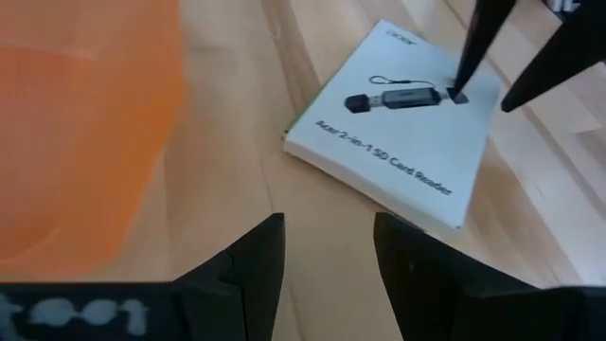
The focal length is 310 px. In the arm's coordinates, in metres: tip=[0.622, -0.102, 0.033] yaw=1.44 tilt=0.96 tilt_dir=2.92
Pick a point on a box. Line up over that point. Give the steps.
Box: pixel (385, 132)
Spot straight below the gripper: (320, 255)
Gap right in the picture ≈ 0.033 m
Gap up in the picture ≈ 0.061 m
Picture right, in the arm's axes = (cos(yaw), sin(yaw)) = (cos(1.44), sin(1.44)) = (0.130, 0.991)
Picture up, in the arm's axes = (-sin(yaw), cos(yaw)) = (-0.991, 0.130)
Move = gap right * picture right + gap up * picture up = 0.033 * (0.130, 0.991) + 0.061 * (-0.991, 0.130) = (-0.056, 0.041) m
Goal = tip + move = (0.622, -0.102) + (-0.056, 0.041) = (0.566, -0.061) m
Distance to move = sqrt((-0.056)^2 + 0.041^2) = 0.069 m
Already lined up (within 0.02 m)? 0.069 >= 0.02, so no
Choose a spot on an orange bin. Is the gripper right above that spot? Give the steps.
Orange bin: pixel (91, 81)
Spot straight below the gripper: (320, 255)
Gap right in the picture ≈ -0.123 m
Gap up in the picture ≈ 0.087 m
Picture right, in the arm's axes = (cos(yaw), sin(yaw)) = (cos(1.44), sin(1.44)) = (0.130, 0.991)
Picture up, in the arm's axes = (-sin(yaw), cos(yaw)) = (-0.991, 0.130)
Move = gap right * picture right + gap up * picture up = -0.123 * (0.130, 0.991) + 0.087 * (-0.991, 0.130) = (-0.102, -0.111) m
Goal = tip + move = (0.622, -0.102) + (-0.102, -0.111) = (0.520, -0.213) m
Distance to move = sqrt((-0.102)^2 + (-0.111)^2) = 0.151 m
Lined up (within 0.02 m)? 0.151 >= 0.02, so no
